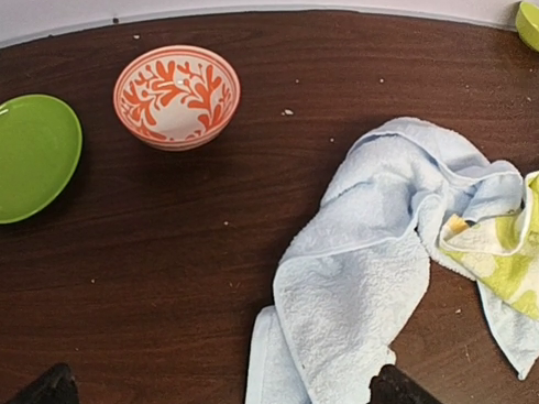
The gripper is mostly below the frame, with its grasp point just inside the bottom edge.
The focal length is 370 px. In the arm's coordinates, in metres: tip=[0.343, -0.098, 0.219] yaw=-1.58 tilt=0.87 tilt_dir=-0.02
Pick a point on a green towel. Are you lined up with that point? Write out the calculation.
Green towel: pixel (508, 250)
Going straight down, the gripper lands at: (219, 373)
Error right in the image ~ 0.272 m
Error up in the image ~ 0.085 m
Image right, in the arm's axes = (cos(yaw), sin(yaw)) = (cos(-1.58), sin(-1.58)) = (-0.009, -1.000)
Image up, in the arm's axes = (-sin(yaw), cos(yaw)) = (1.000, -0.009)
Move = error right * image right + error up * image up = 0.272 * (-0.009, -1.000) + 0.085 * (1.000, -0.009) = (0.083, -0.273) m
Target = tip + move = (0.343, -0.098) + (0.083, -0.273) = (0.426, -0.371) m
Distance to move = sqrt(0.083**2 + (-0.273)**2) = 0.285 m
Lined up (within 0.02 m)? 0.285 >= 0.02, so no
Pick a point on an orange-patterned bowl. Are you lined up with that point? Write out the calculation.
Orange-patterned bowl: pixel (178, 94)
Going straight down, the gripper lands at: (219, 373)
Error right in the image ~ -0.044 m
Error up in the image ~ 0.264 m
Image right, in the arm's axes = (cos(yaw), sin(yaw)) = (cos(-1.58), sin(-1.58)) = (-0.009, -1.000)
Image up, in the arm's axes = (-sin(yaw), cos(yaw)) = (1.000, -0.009)
Move = error right * image right + error up * image up = -0.044 * (-0.009, -1.000) + 0.264 * (1.000, -0.009) = (0.264, 0.042) m
Target = tip + move = (0.343, -0.098) + (0.264, 0.042) = (0.607, -0.056) m
Distance to move = sqrt(0.264**2 + 0.042**2) = 0.267 m
Lined up (within 0.02 m)? 0.267 >= 0.02, so no
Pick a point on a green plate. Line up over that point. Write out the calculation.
Green plate: pixel (19, 156)
Going straight down, the gripper lands at: (219, 373)
Error right in the image ~ -0.213 m
Error up in the image ~ 0.196 m
Image right, in the arm's axes = (cos(yaw), sin(yaw)) = (cos(-1.58), sin(-1.58)) = (-0.009, -1.000)
Image up, in the arm's axes = (-sin(yaw), cos(yaw)) = (1.000, -0.009)
Move = error right * image right + error up * image up = -0.213 * (-0.009, -1.000) + 0.196 * (1.000, -0.009) = (0.198, 0.211) m
Target = tip + move = (0.343, -0.098) + (0.198, 0.211) = (0.541, 0.113) m
Distance to move = sqrt(0.198**2 + 0.211**2) = 0.289 m
Lined up already (within 0.02 m)? 0.289 >= 0.02, so no
